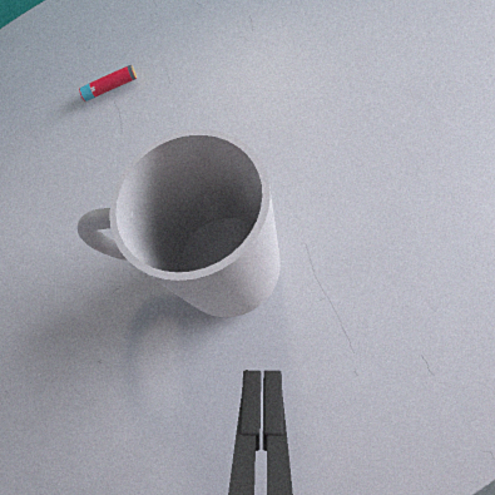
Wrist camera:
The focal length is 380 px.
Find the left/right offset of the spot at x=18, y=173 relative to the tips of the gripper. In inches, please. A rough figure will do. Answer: Should be 8 inches left.
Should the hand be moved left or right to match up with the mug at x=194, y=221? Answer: Left!
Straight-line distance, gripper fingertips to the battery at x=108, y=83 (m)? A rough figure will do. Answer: Something like 0.27 meters.
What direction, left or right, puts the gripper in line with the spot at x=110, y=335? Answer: It's left for the spot at x=110, y=335.
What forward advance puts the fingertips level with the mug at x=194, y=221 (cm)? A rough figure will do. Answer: Approx. 11 centimeters.
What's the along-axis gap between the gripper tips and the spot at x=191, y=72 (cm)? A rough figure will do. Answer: The spot at x=191, y=72: 22 centimeters.
